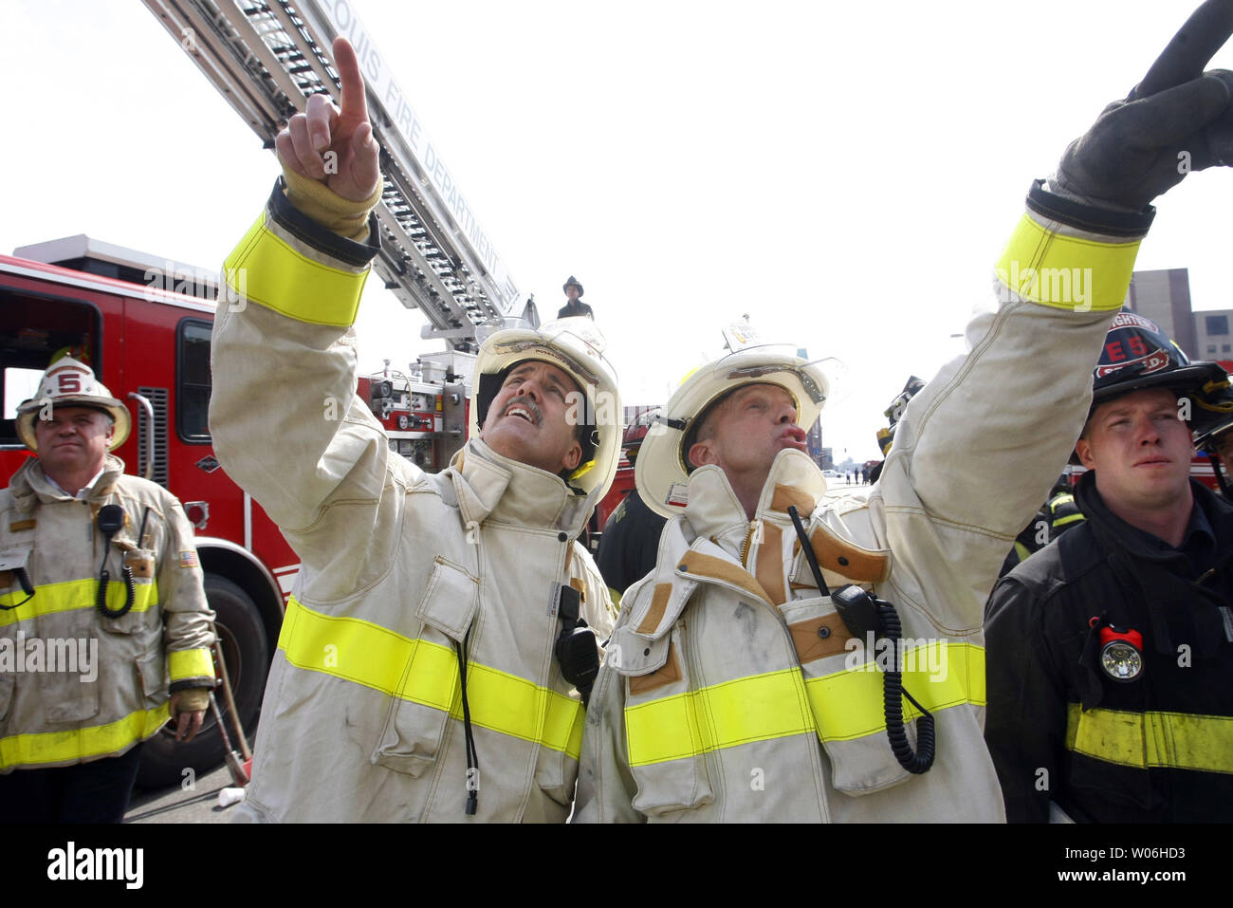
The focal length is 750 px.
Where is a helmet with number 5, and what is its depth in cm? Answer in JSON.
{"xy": [70, 394], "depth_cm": 187.9}
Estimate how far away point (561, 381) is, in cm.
157.4
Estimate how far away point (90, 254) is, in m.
2.636
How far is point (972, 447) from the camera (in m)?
1.000
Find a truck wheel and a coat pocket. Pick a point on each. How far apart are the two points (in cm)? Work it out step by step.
Truck wheel: pixel (243, 689), depth ≈ 282.9 cm
Coat pocket: pixel (428, 673), depth ≈ 116.1 cm
Difference in the image plane ≈ 125.0 cm
Depth difference = 282.9 − 116.1 = 166.8 cm
Straight-line distance = √(difference in the image plane² + depth difference²) = √(125.0² + 166.8²) = 208.4 cm
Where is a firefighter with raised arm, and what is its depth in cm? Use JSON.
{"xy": [401, 545], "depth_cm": 124.9}
